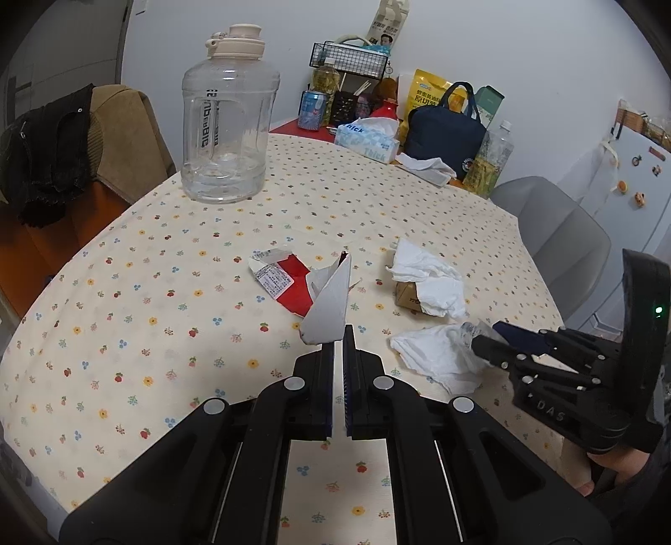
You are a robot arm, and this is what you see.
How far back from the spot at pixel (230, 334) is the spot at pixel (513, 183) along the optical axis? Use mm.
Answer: 500 millimeters
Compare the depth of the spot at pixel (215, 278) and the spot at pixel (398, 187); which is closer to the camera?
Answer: the spot at pixel (215, 278)
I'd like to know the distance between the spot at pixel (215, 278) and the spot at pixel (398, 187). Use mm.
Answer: 379 millimeters
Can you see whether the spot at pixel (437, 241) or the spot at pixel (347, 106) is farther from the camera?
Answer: the spot at pixel (347, 106)
